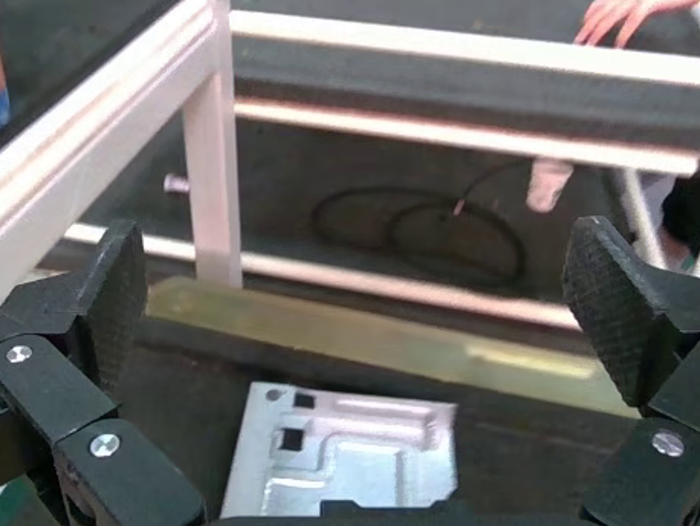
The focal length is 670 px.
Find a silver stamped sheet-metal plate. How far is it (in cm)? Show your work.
Pixel: (330, 445)
Edge pixels: (236, 449), (453, 449)
Span in pixels = 453 − 236 = 217 px
Real span ≈ 12.0 cm
Distance = focal length × real span / span in pixels = 670 × 12.0 / 217 = 37.1 cm
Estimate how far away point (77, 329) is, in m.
0.118
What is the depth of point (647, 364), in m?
0.121
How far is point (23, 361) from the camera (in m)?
0.103
